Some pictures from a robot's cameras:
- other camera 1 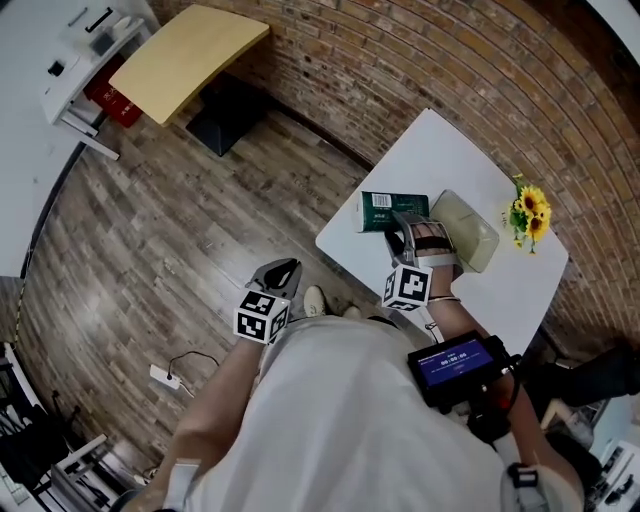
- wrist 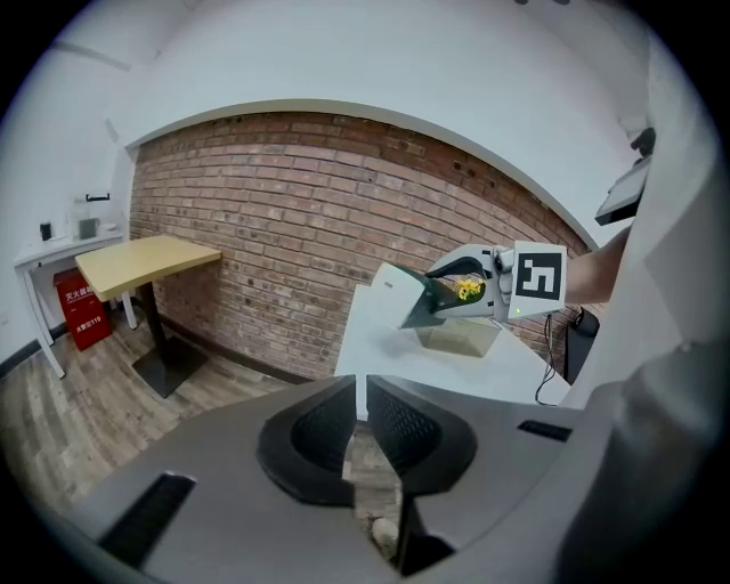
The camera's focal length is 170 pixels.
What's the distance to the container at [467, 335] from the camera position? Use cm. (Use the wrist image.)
Roughly 39.9 cm.

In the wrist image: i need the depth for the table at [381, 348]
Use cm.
Roughly 36.8 cm.

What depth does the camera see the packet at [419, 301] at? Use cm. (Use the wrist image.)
Roughly 22.5 cm.

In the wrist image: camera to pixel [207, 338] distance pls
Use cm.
Roughly 93.9 cm.

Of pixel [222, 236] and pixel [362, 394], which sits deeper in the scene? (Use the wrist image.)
Pixel [222, 236].

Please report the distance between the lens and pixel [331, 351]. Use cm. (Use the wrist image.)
Roughly 91.2 cm.

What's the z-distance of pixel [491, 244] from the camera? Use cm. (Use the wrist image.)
Roughly 69.9 cm.

